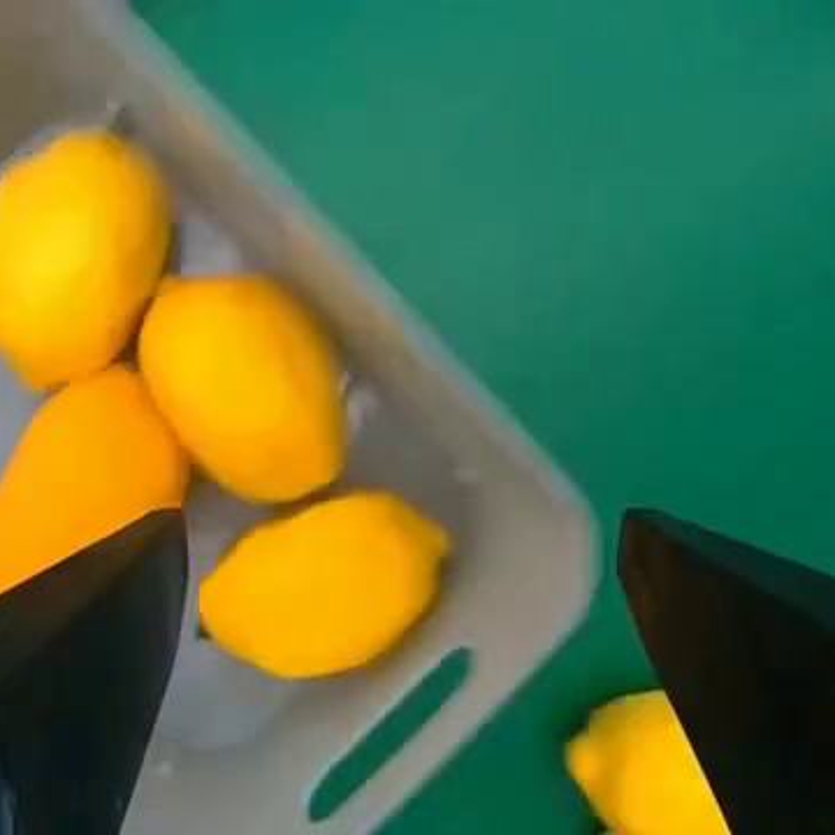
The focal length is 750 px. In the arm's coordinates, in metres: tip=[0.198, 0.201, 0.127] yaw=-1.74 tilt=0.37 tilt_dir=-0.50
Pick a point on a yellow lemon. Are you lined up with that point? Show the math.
Yellow lemon: at (321, 587)
Going straight down, the gripper lands at: (331, 499)
Offset right in the picture ≈ -0.003 m
Offset up in the picture ≈ -0.022 m
Picture right, in the arm's axes = (cos(yaw), sin(yaw)) = (cos(-1.74), sin(-1.74)) = (-0.168, -0.986)
Picture up, in the arm's axes = (-sin(yaw), cos(yaw)) = (0.986, -0.168)
Move = offset right × picture right + offset up × picture up = -0.003 × (-0.168, -0.986) + (-0.022) × (0.986, -0.168) = (-0.021, 0.007) m
Target = tip + move = (0.198, 0.201) + (-0.021, 0.007) = (0.177, 0.208) m
Length of the move = √((-0.021)² + 0.007²) = 0.022 m
Lined up (within 0.02 m)? 0.022 ≥ 0.02, so no
